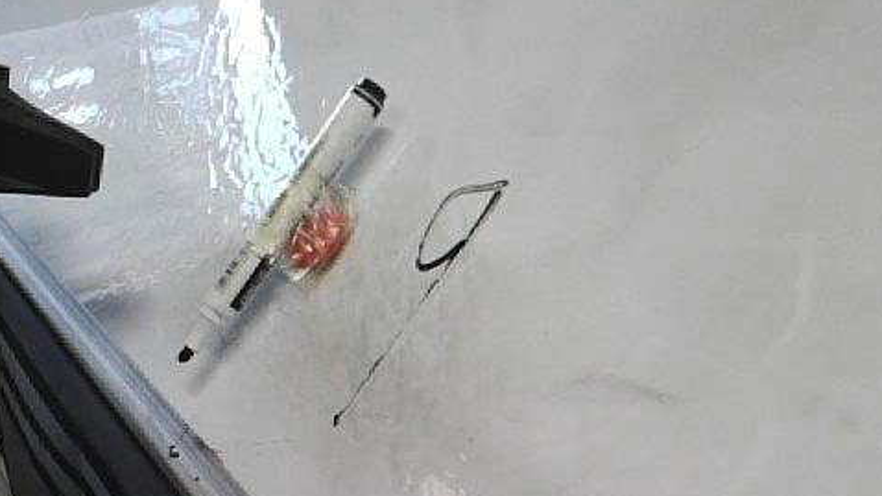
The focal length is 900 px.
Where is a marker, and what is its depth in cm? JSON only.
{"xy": [338, 141], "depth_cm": 36.2}
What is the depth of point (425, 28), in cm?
39.3
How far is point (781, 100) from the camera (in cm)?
27.4
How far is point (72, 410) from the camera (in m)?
0.495
